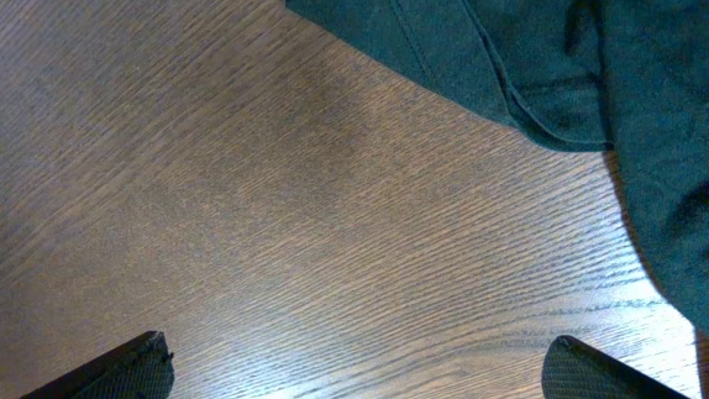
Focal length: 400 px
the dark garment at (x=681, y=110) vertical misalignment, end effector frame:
up by 4.3 cm
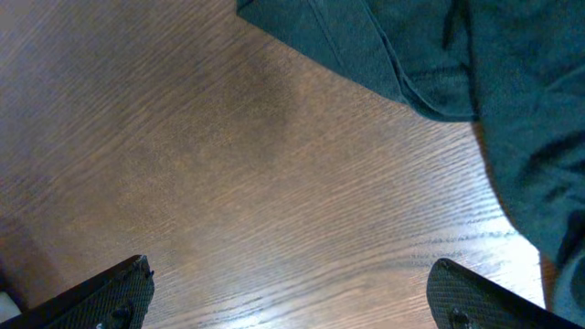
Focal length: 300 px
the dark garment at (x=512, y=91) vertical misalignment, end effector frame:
up by 4.2 cm
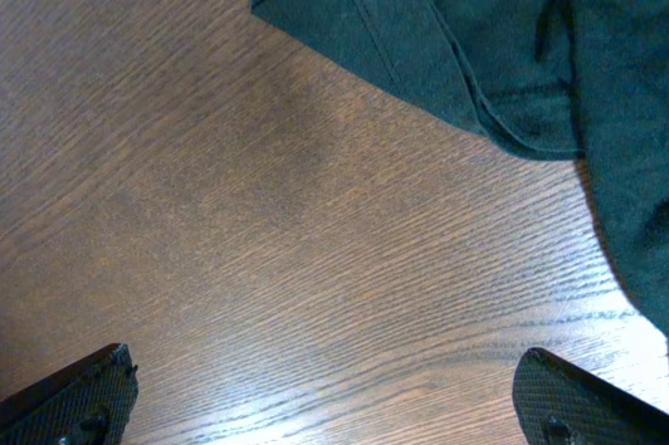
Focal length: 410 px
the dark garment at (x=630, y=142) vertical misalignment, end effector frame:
up by 3.4 cm
